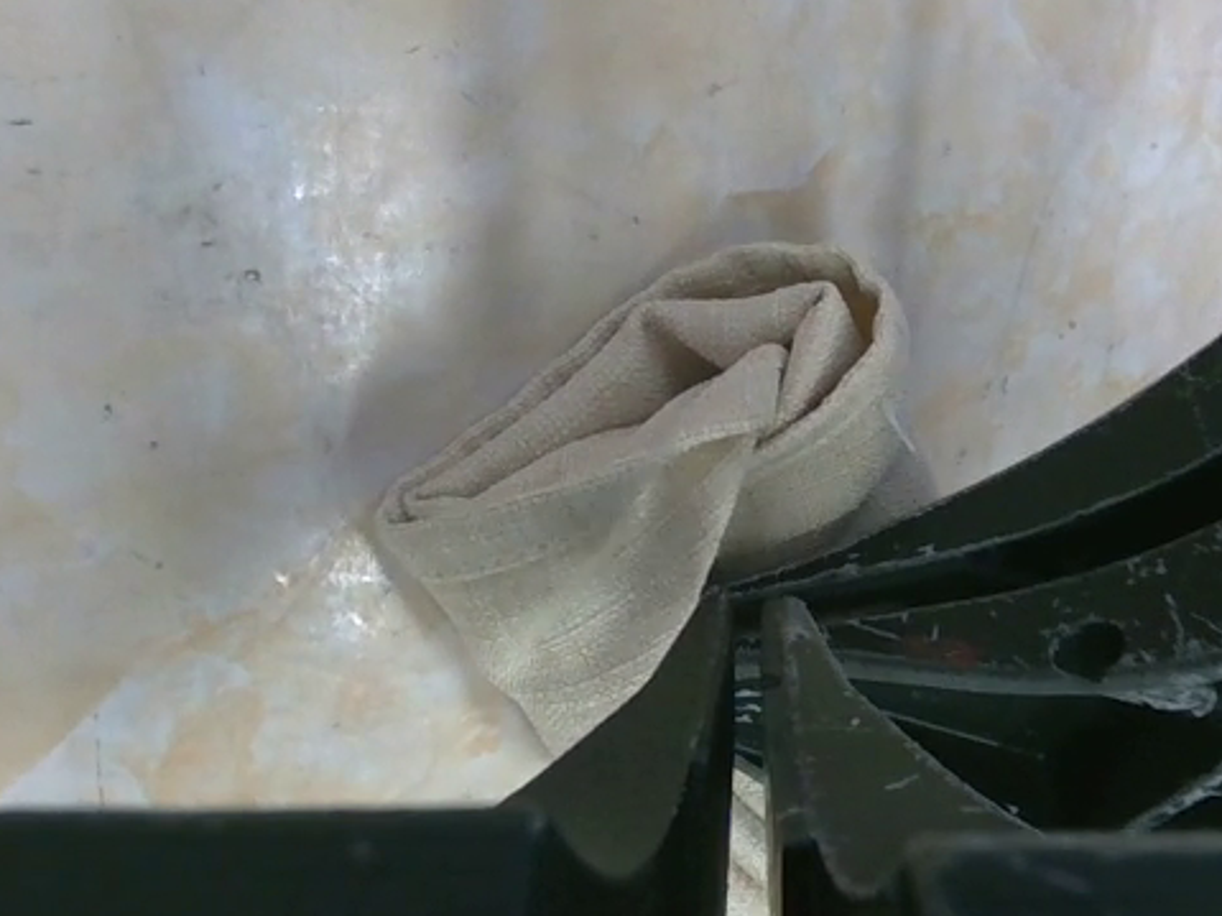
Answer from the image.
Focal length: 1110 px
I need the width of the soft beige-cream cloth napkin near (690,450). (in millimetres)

Close to 44 millimetres.

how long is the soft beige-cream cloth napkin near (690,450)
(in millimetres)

Roughly 84 millimetres.

